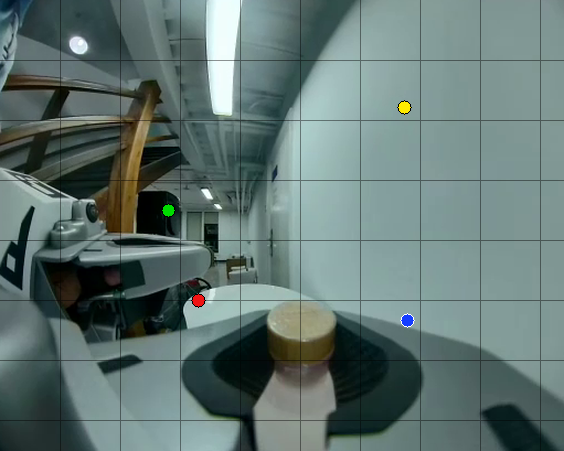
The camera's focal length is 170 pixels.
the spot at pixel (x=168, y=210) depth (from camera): 1804 millimetres.
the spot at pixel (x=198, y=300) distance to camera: 636 millimetres.
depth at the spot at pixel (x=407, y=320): 269 millimetres.
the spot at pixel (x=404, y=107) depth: 271 millimetres.
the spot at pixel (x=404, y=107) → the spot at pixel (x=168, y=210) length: 2223 millimetres.
